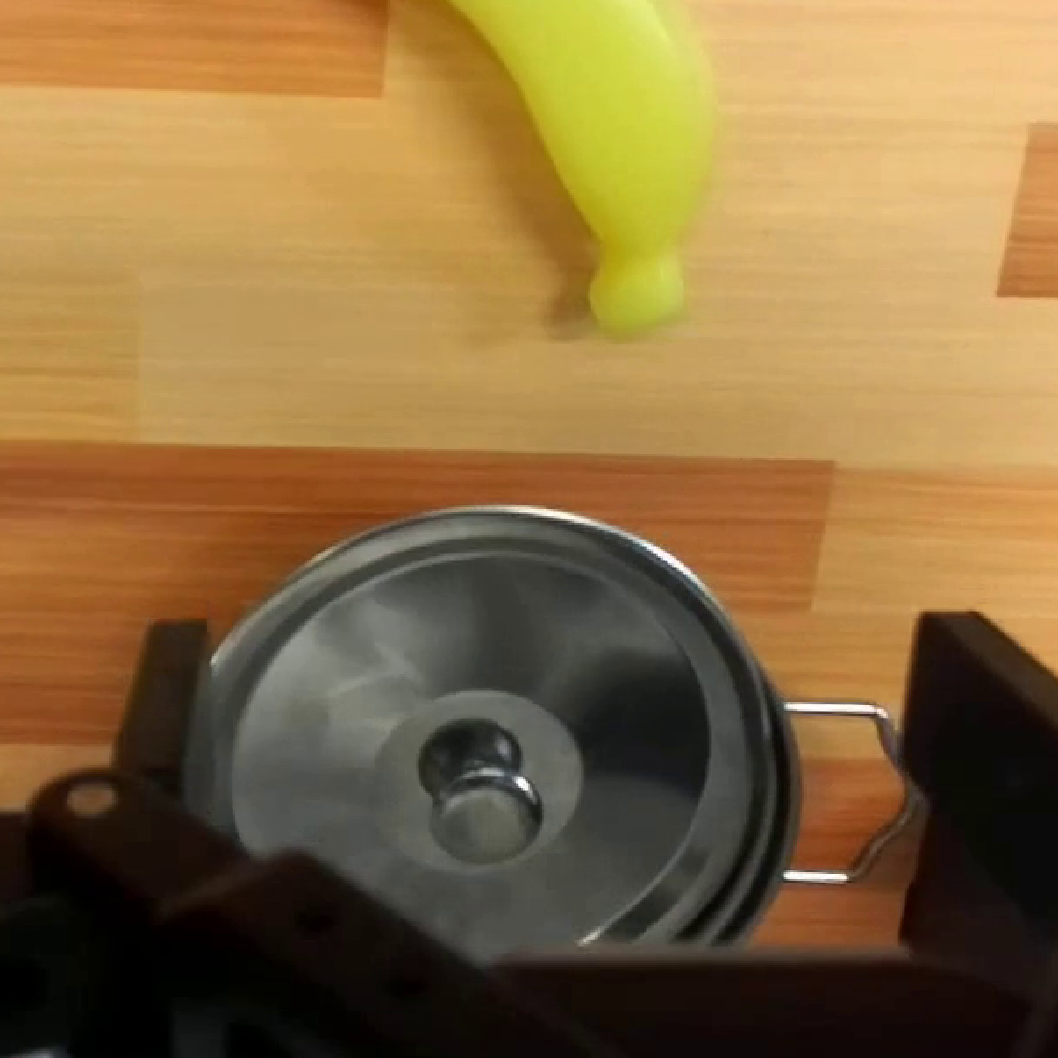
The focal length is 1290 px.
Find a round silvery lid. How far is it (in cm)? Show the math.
Location: (492, 723)
Opposite edges: (261, 606), (784, 855)
Span in the image = √((784 - 261)² + (855 - 606)²) = 579 px
Real span ≈ 9.6 cm
Depth = focal length × real span / span in the image = 1290 × 9.6 / 579 = 21.4 cm
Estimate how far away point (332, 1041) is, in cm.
8.1
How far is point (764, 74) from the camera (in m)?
0.215
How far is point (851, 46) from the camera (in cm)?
21.4
